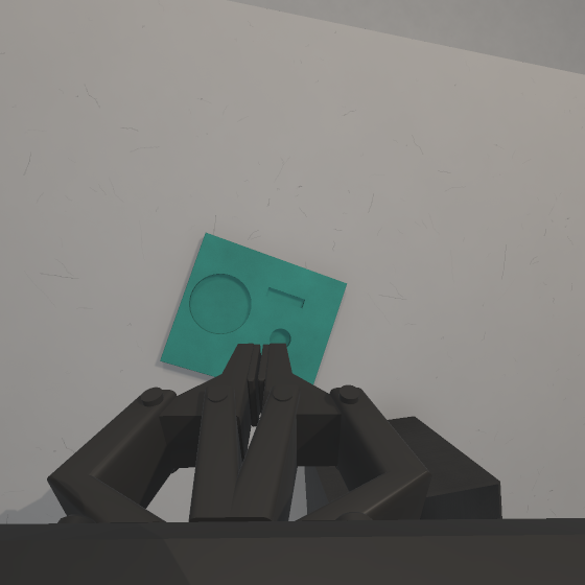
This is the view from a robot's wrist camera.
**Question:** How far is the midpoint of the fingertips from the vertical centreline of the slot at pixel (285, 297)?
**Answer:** ~3 centimetres

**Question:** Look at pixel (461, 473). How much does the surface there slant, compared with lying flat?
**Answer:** ~90°

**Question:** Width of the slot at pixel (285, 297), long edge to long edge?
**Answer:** ~1 centimetre

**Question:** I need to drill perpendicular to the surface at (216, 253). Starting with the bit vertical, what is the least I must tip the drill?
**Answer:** ~0°

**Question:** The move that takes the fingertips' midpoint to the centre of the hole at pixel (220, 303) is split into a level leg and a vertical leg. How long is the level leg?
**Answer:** ~3 centimetres

